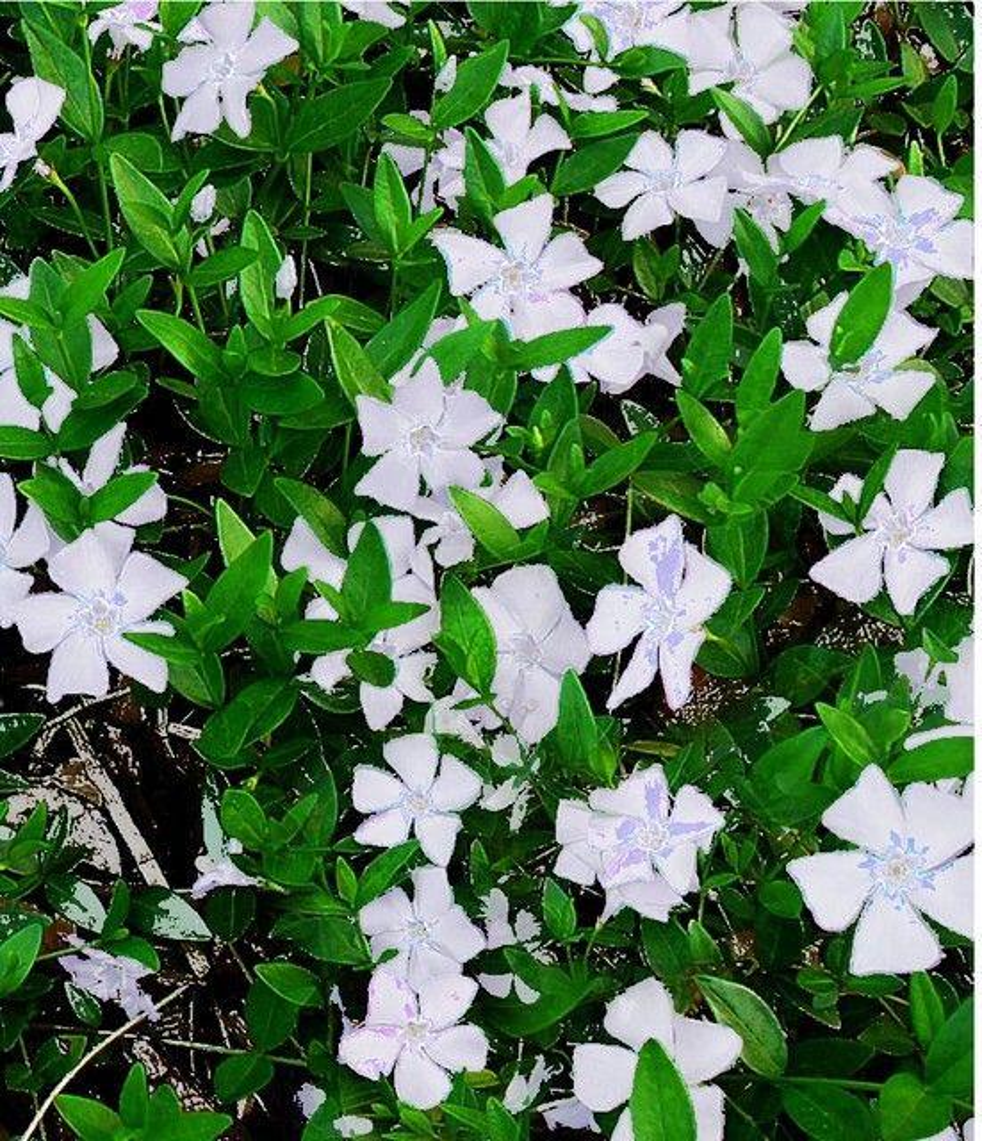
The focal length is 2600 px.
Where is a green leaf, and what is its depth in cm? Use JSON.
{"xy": [466, 635], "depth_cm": 43.3}
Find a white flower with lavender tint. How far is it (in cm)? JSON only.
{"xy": [891, 872], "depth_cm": 41.9}
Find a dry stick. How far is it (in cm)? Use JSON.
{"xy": [91, 1058], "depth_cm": 49.3}
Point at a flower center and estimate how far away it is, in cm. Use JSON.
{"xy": [899, 869], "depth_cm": 41.7}
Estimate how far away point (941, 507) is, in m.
0.451
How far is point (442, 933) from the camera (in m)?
0.448
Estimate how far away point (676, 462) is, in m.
0.468
